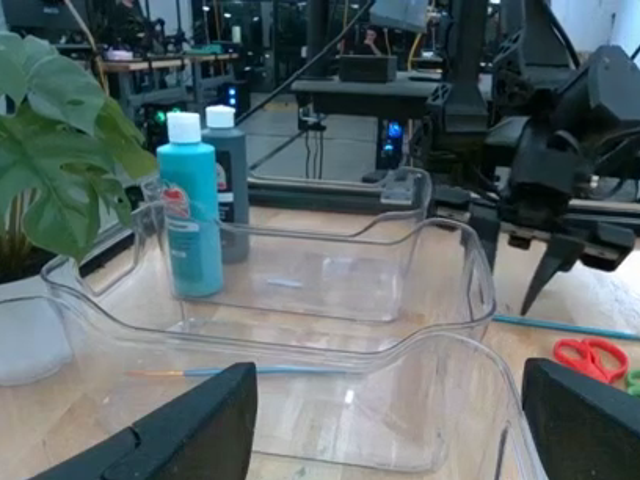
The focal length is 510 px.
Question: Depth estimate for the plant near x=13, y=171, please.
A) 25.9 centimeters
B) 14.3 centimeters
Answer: A) 25.9 centimeters

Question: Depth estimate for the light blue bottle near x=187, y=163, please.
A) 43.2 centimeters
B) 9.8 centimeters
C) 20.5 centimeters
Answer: A) 43.2 centimeters

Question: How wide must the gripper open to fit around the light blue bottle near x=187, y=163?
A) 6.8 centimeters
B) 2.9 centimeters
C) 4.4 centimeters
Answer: C) 4.4 centimeters

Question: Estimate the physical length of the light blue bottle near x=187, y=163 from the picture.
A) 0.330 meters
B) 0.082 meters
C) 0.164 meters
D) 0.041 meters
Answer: C) 0.164 meters

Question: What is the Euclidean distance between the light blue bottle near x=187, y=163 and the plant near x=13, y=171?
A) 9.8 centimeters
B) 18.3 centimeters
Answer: B) 18.3 centimeters

